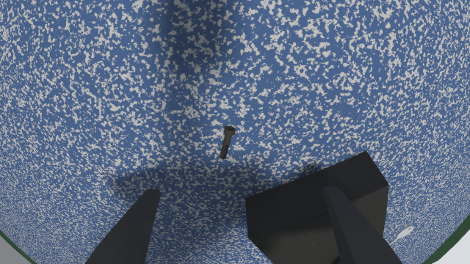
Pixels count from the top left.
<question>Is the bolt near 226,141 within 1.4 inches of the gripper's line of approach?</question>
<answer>Yes</answer>
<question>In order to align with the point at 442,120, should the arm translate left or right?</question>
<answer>Right</answer>
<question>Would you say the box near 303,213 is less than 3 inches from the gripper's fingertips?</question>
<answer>Yes</answer>
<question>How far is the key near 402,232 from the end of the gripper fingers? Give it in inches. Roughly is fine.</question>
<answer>10 inches</answer>
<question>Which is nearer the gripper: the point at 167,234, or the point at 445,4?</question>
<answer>The point at 167,234</answer>
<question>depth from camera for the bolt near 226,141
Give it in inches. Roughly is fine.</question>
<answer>5 inches</answer>
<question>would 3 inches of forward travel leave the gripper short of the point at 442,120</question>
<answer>No</answer>
